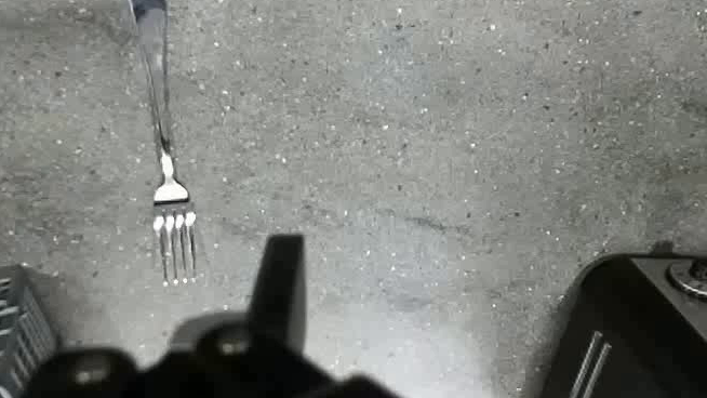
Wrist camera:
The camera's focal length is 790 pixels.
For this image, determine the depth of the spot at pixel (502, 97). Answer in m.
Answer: About 0.546 m
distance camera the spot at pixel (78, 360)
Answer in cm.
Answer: About 10.8 cm
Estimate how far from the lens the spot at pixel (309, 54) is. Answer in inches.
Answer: About 19.8 in
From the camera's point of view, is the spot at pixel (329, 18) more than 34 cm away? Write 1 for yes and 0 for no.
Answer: 1
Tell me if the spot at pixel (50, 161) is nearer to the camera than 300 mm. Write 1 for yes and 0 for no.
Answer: 0
